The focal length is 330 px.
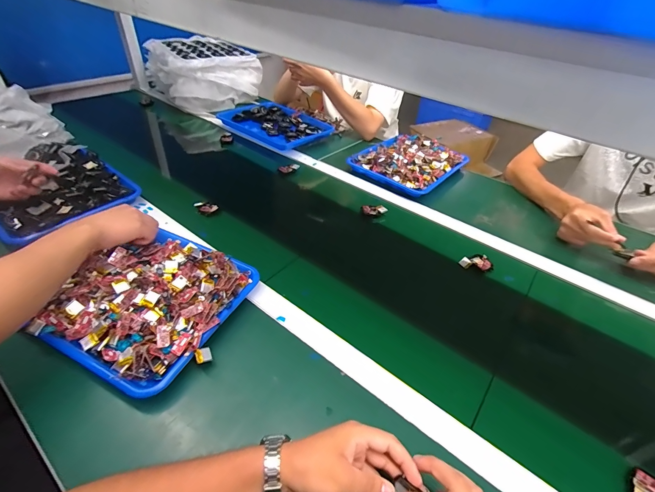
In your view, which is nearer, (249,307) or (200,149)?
(249,307)

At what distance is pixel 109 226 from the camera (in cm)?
49.1

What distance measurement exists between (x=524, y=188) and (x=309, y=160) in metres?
0.564

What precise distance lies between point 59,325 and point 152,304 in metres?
0.123

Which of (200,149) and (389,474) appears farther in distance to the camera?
(200,149)

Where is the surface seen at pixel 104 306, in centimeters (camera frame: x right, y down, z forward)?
(-32.2, 8.7, 47.8)

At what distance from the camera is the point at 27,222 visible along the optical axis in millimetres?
630

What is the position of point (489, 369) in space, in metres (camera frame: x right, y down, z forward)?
(0.473, 0.359, 0.961)

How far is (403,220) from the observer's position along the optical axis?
790 mm

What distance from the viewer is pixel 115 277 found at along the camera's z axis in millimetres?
504

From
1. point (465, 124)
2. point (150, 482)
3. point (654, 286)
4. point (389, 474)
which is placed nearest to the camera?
point (150, 482)

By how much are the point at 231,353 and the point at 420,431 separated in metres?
0.272

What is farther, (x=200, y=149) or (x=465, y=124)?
(x=465, y=124)

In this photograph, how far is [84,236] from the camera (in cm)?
46.3

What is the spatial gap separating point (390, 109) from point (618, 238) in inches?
28.16

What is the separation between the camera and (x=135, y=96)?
50.25 inches

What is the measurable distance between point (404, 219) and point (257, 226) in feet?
5.362

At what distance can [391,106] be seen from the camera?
1084mm

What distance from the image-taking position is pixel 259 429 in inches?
15.97

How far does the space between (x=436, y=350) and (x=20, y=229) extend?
2.578 ft

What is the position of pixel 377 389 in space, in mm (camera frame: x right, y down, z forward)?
(70, 200, 461)

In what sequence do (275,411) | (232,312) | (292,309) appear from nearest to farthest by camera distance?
(275,411), (232,312), (292,309)

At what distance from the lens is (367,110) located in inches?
39.75
